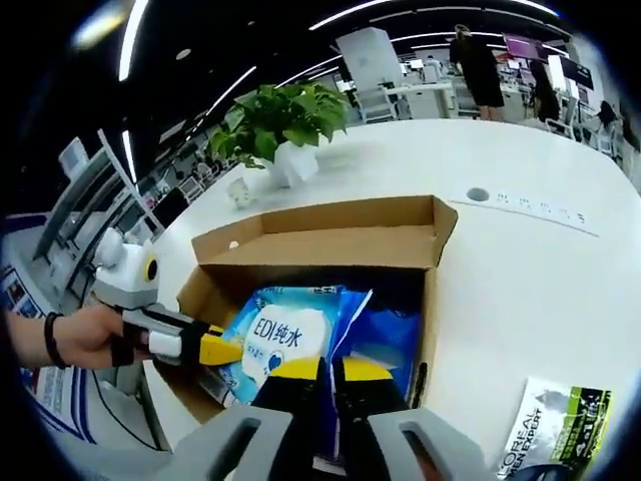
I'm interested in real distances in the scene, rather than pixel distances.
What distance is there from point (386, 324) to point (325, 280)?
62 mm

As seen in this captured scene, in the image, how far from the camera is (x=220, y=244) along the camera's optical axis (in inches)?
11.84

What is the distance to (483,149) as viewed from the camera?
14.69 inches

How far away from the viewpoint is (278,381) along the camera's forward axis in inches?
2.99

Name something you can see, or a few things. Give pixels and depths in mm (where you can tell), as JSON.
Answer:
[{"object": "potted plant", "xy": [280, 120], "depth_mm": 415}, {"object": "printed sachet", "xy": [556, 425]}, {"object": "white table", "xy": [521, 281]}, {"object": "open cardboard shoe box", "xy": [330, 246]}]

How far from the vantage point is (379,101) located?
2.318 metres

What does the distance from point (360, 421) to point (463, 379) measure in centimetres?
14.5

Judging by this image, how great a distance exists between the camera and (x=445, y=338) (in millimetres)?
169

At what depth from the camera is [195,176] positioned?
417.3 centimetres

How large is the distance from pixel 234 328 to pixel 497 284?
28.6 cm

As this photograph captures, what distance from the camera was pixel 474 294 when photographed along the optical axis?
0.184 meters

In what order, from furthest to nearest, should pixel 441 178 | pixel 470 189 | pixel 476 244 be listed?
pixel 441 178 → pixel 470 189 → pixel 476 244

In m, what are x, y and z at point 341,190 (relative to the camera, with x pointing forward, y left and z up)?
(0.441, -0.023, 0.144)

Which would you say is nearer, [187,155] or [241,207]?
[241,207]

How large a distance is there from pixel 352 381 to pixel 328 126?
57.3 cm

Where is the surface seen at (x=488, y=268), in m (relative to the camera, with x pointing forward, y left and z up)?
(0.195, -0.181, -0.012)

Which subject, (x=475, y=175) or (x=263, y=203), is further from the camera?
(x=263, y=203)

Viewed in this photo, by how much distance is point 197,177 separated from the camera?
13.758 feet
